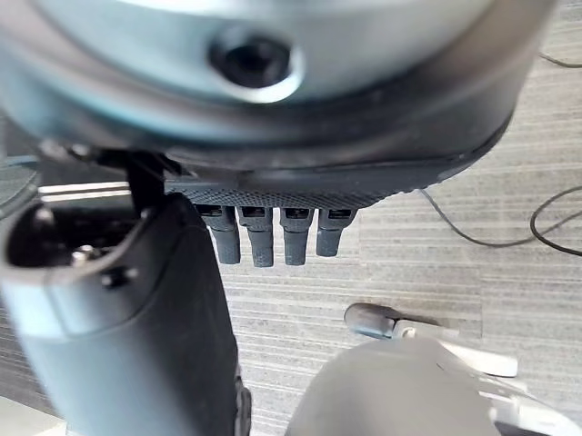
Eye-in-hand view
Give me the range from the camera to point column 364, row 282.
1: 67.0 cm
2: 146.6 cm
1
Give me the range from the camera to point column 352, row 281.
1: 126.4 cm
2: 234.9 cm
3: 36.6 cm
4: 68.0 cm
4
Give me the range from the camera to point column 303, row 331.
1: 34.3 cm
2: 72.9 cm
2
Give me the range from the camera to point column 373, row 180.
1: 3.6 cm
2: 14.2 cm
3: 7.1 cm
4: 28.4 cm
3
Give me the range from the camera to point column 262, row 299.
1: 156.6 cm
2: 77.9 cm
2
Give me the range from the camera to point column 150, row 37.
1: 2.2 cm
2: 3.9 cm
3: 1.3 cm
2
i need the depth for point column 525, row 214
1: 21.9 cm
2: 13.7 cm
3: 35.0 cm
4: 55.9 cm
4
